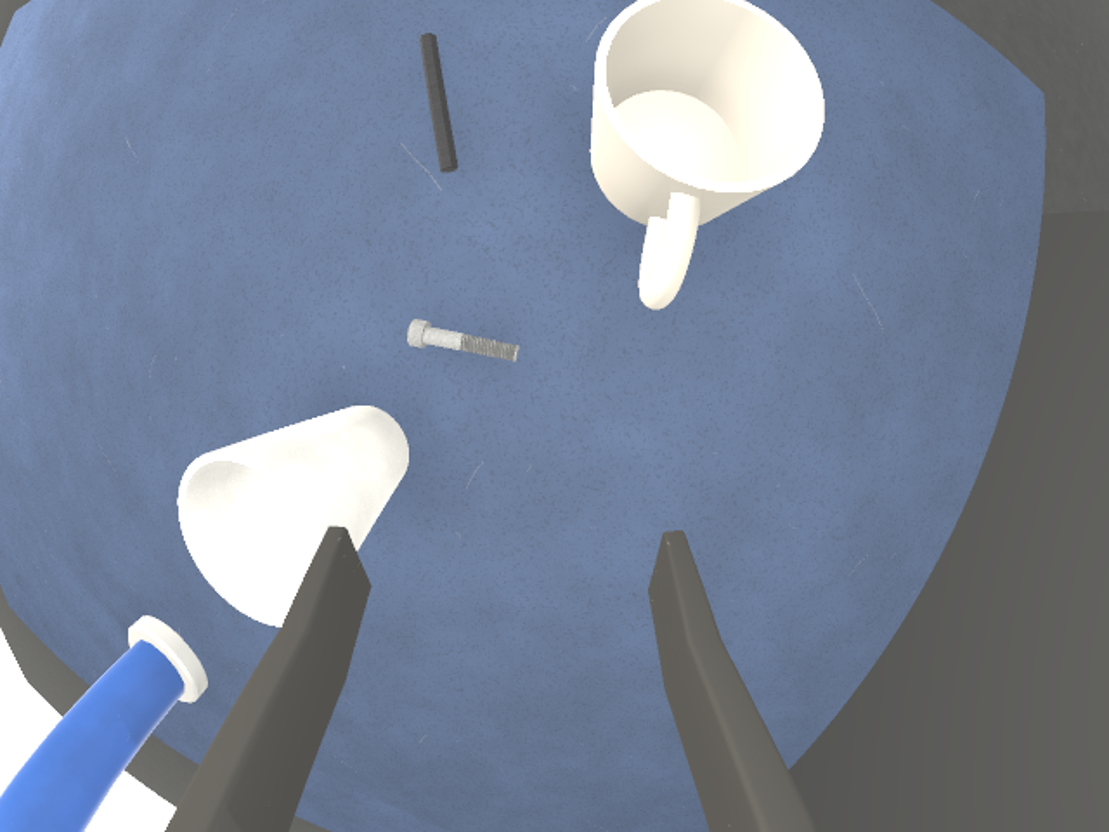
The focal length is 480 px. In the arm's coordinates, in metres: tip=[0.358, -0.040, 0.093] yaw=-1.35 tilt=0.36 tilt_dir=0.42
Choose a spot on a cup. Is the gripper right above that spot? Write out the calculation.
Cup: at (264, 524)
Going straight down, the gripper lands at: (543, 425)
Offset right in the image: about -0.114 m
Offset up in the image: about -0.028 m
Image right, in the arm's axes = (cos(yaw), sin(yaw)) = (cos(-1.35), sin(-1.35)) = (0.219, -0.976)
Image up, in the arm's axes = (-sin(yaw), cos(yaw)) = (0.976, 0.219)
Move = offset right * image right + offset up * image up = -0.114 * (0.219, -0.976) + (-0.028) * (0.976, 0.219) = (-0.052, 0.105) m
New position = tip + move = (0.358, -0.040) + (-0.052, 0.105) = (0.306, 0.065) m
Distance to move = sqrt((-0.052)^2 + 0.105^2) = 0.117 m
Lined up (within 0.02 m)? 0.117 >= 0.02, so no
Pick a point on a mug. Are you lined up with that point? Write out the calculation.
Mug: at (697, 118)
Going straight down, the gripper lands at: (543, 425)
Offset right in the image: about 0.070 m
Offset up in the image: about 0.145 m
Image right, in the arm's axes = (cos(yaw), sin(yaw)) = (cos(-1.35), sin(-1.35)) = (0.219, -0.976)
Image up, in the arm's axes = (-sin(yaw), cos(yaw)) = (0.976, 0.219)
Move = offset right * image right + offset up * image up = 0.070 * (0.219, -0.976) + 0.145 * (0.976, 0.219) = (0.157, -0.037) m
New position = tip + move = (0.358, -0.040) + (0.157, -0.037) = (0.515, -0.077) m
Distance to move = sqrt(0.157^2 + (-0.037)^2) = 0.161 m
Lined up (within 0.02 m)? 0.161 >= 0.02, so no
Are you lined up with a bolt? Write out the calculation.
Bolt: at (458, 340)
Going straight down, the gripper lands at: (543, 425)
Offset right in the image: about -0.037 m
Offset up in the image: about 0.041 m
Image right, in the arm's axes = (cos(yaw), sin(yaw)) = (cos(-1.35), sin(-1.35)) = (0.219, -0.976)
Image up, in the arm's axes = (-sin(yaw), cos(yaw)) = (0.976, 0.219)
Move = offset right * image right + offset up * image up = -0.037 * (0.219, -0.976) + 0.041 * (0.976, 0.219) = (0.032, 0.045) m
New position = tip + move = (0.358, -0.040) + (0.032, 0.045) = (0.390, 0.005) m
Distance to move = sqrt(0.032^2 + 0.045^2) = 0.055 m
Lined up (within 0.02 m)? 0.055 >= 0.02, so no
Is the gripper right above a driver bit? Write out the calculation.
Driver bit: at (437, 103)
Going straight down, the gripper lands at: (543, 425)
Offset right in the image: about -0.049 m
Offset up in the image: about 0.153 m
Image right, in the arm's axes = (cos(yaw), sin(yaw)) = (cos(-1.35), sin(-1.35)) = (0.219, -0.976)
Image up, in the arm's axes = (-sin(yaw), cos(yaw)) = (0.976, 0.219)
Move = offset right * image right + offset up * image up = -0.049 * (0.219, -0.976) + 0.153 * (0.976, 0.219) = (0.139, 0.081) m
New position = tip + move = (0.358, -0.040) + (0.139, 0.081) = (0.497, 0.041) m
Distance to move = sqrt(0.139^2 + 0.081^2) = 0.161 m
Lined up (within 0.02 m)? 0.161 >= 0.02, so no
